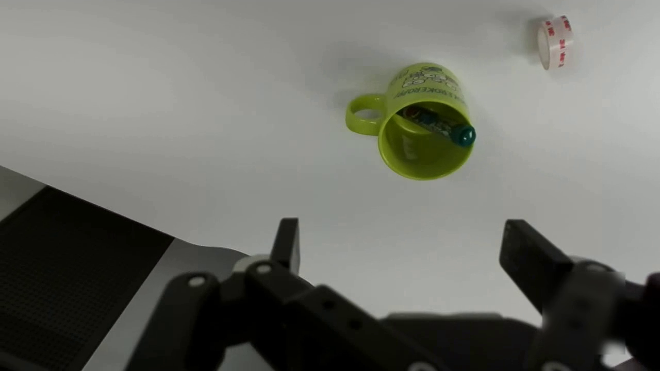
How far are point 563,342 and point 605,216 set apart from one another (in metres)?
0.49

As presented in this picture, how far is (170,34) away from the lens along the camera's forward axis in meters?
0.42

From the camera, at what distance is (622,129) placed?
40.2cm

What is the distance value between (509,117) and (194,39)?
357 mm

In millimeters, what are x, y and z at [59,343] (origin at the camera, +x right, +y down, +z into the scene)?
(-528, 303, 733)

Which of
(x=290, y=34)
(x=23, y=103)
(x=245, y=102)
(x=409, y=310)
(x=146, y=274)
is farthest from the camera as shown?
(x=146, y=274)

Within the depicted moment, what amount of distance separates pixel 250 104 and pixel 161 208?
10.18 inches

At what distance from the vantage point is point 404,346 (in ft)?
0.25

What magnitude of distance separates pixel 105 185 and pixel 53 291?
0.38 meters

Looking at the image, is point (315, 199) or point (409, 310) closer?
point (315, 199)

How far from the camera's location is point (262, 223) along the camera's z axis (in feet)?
1.90

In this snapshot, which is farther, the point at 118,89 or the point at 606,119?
the point at 118,89

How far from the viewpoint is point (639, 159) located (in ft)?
1.38

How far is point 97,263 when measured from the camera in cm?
86.1

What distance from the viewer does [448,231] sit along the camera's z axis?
0.53 metres

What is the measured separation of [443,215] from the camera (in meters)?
0.51

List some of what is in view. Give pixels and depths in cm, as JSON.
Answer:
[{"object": "dark green-black marker", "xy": [435, 125], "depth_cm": 34.3}, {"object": "mug", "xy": [427, 87], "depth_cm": 33.6}, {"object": "small translucent tape roll", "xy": [560, 44], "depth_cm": 32.5}]

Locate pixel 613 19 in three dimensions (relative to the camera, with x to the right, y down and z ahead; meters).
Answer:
(0.256, -0.152, 0.343)
